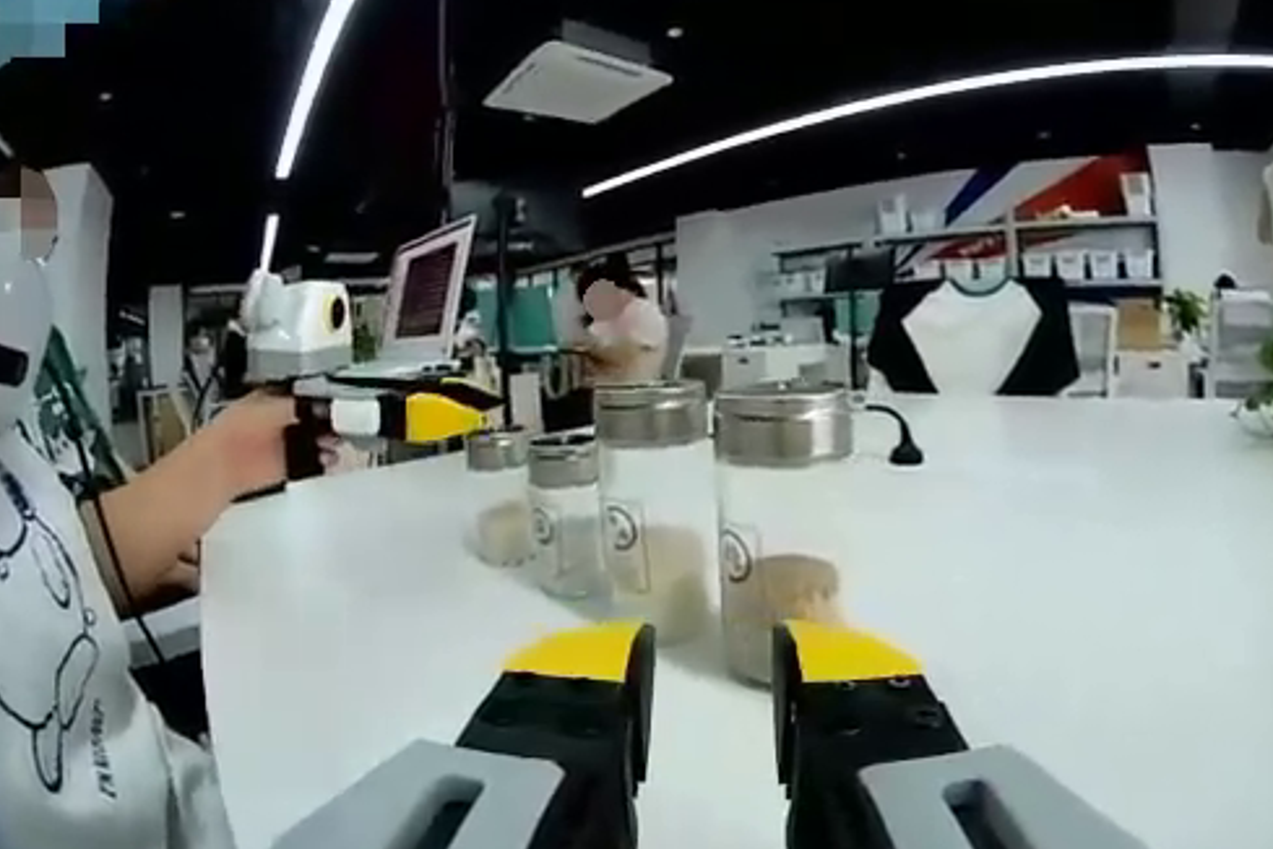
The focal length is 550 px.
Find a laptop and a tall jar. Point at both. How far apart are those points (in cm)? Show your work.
Laptop: pixel (425, 274), depth ≈ 90.9 cm
Tall jar: pixel (779, 431), depth ≈ 19.4 cm
Offset across the image ≈ 59.5 cm
Depth offset = 90.9 - 19.4 = 71.5 cm
Total distance = √(offset across the image² + depth offset²) = √(59.5² + 71.5²) = 93.0 cm
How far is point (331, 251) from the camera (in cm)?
442.7
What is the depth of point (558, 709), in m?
0.068
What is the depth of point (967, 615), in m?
0.242
